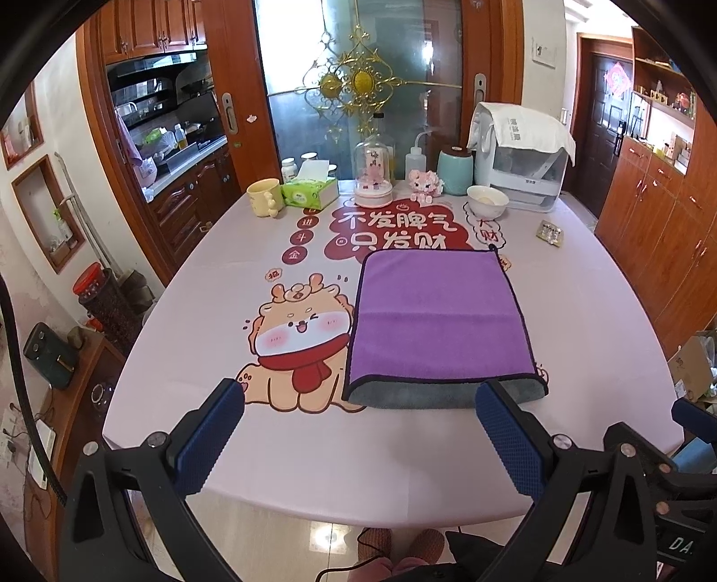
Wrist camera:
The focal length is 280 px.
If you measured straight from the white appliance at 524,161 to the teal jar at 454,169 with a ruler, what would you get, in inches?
8.2 inches or so.
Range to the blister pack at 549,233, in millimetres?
Its depth is about 587 millimetres.
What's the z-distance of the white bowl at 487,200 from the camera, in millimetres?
Around 630 millimetres.
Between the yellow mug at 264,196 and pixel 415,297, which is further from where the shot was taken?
My answer is the yellow mug at 264,196.
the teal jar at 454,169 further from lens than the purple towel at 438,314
Yes
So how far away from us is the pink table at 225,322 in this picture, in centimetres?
I'd say 46.6 centimetres.
